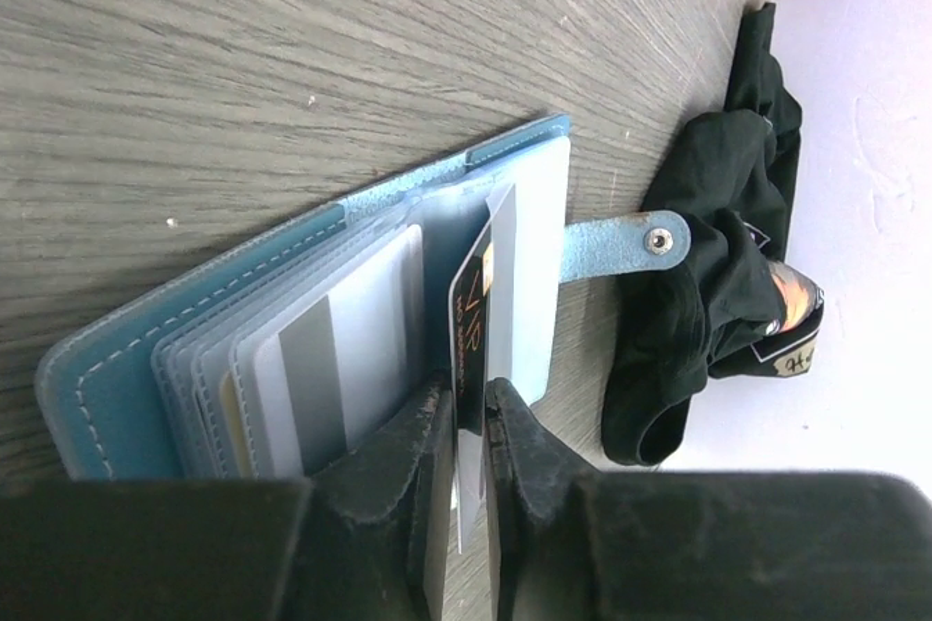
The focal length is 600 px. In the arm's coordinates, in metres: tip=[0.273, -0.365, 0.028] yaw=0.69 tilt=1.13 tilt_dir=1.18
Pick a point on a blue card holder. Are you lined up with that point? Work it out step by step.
Blue card holder: at (101, 404)
Spot straight below the gripper: (419, 373)
Gap right in the picture ≈ -0.080 m
Gap up in the picture ≈ 0.039 m (measured parallel to the ground, though from here the point appears below the landing spot)
Picture right, in the arm's axes = (cos(yaw), sin(yaw)) = (cos(0.69), sin(0.69)) = (0.771, 0.637)
Picture up, in the arm's axes = (-sin(yaw), cos(yaw)) = (-0.637, 0.771)
Move = gap right * picture right + gap up * picture up = -0.080 * (0.771, 0.637) + 0.039 * (-0.637, 0.771) = (-0.087, -0.021) m
Target = tip + move = (0.273, -0.365) + (-0.087, -0.021) = (0.186, -0.386) m
Length of the move = sqrt((-0.087)^2 + (-0.021)^2) = 0.089 m
Lined up (within 0.02 m)? 0.089 >= 0.02, so no
